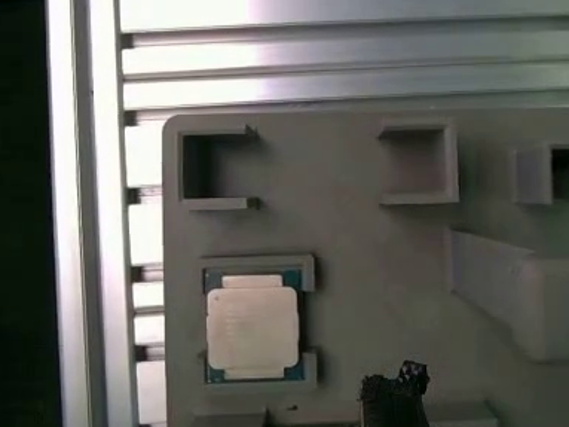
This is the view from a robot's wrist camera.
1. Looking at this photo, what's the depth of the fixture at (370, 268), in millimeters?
298 millimeters
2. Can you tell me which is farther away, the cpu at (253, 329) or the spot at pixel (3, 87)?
the spot at pixel (3, 87)
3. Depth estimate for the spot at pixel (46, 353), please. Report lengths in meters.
1.172 meters
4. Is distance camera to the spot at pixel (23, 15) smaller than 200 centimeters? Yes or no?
yes
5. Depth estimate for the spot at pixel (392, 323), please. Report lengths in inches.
11.8 inches
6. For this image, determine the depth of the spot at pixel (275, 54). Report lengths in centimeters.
30.5 centimeters
